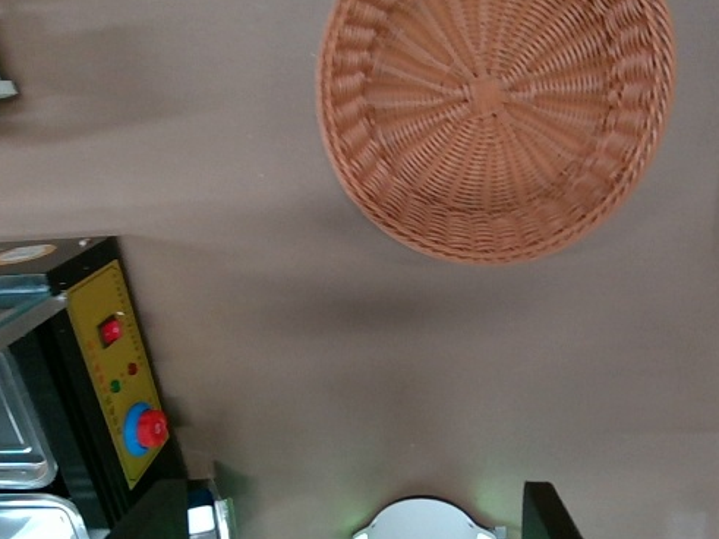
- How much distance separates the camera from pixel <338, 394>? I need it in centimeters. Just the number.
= 66.6
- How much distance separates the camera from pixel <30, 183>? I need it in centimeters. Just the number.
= 62.8
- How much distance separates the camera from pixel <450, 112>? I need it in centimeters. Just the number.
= 52.5
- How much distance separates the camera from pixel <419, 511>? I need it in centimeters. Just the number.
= 66.6
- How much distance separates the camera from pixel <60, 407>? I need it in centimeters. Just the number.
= 55.8
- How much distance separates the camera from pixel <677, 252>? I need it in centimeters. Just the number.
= 54.7
